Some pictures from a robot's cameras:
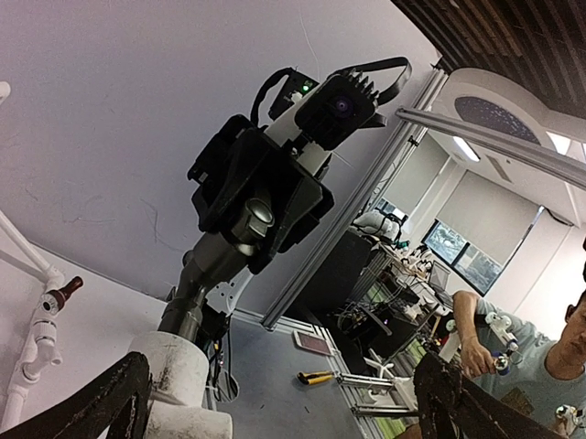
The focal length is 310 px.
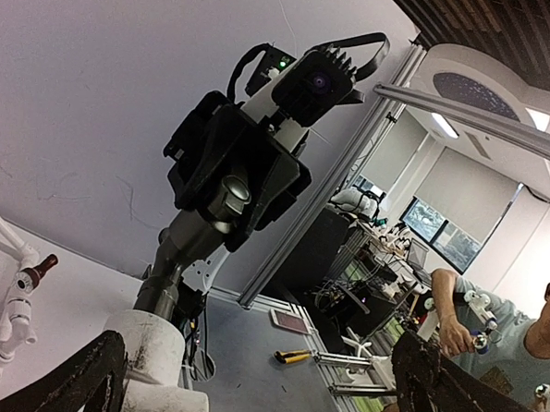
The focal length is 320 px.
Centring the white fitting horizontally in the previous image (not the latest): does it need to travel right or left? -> right
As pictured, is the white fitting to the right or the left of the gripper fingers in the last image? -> left
